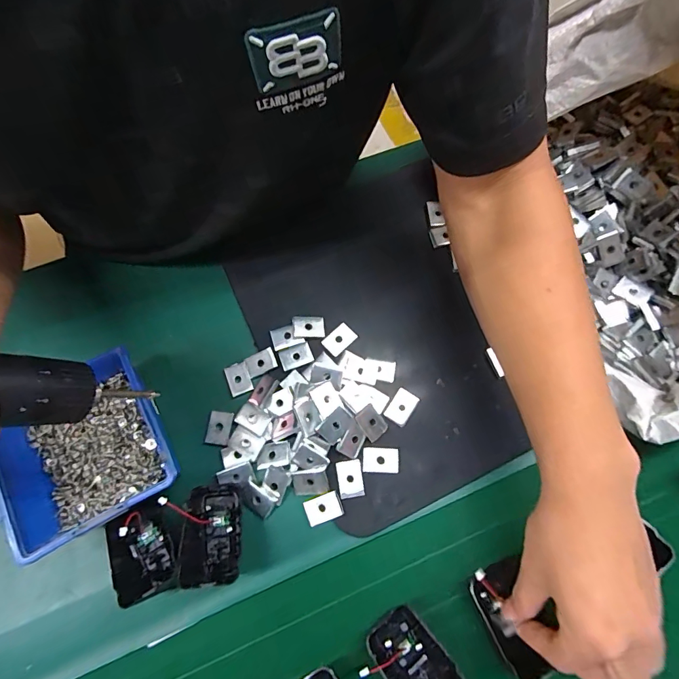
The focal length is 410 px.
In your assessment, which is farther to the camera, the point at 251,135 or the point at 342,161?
the point at 342,161

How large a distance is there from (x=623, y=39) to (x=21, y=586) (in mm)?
608

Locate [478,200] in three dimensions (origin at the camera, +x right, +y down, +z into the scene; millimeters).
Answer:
(94, -94, 280)

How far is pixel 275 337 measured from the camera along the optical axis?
1.224 feet

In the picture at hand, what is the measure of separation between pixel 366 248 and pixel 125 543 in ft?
1.050

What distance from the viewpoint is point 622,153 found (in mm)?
391

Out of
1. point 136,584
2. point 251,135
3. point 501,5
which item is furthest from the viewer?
point 136,584

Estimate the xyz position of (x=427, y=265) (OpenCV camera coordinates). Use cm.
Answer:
(8.7, -7.3, 40.6)

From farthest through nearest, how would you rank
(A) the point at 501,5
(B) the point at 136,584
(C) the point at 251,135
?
(B) the point at 136,584
(C) the point at 251,135
(A) the point at 501,5

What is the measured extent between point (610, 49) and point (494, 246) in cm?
18.7

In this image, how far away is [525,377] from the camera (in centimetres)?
26.5

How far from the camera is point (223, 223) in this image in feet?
1.110

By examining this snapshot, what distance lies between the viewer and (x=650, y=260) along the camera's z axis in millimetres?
370

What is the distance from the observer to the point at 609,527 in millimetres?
239

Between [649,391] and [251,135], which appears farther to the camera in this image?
[649,391]

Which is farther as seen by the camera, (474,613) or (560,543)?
(474,613)

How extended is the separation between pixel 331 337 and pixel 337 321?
1.6 cm

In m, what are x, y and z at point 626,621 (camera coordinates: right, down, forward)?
(0.157, 0.154, 0.226)

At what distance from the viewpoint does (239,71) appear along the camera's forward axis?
202mm

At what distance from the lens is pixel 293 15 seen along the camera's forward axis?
0.185 m

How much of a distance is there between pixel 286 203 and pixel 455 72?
170 mm

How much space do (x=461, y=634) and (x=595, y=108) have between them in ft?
1.689

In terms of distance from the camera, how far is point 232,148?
250 mm
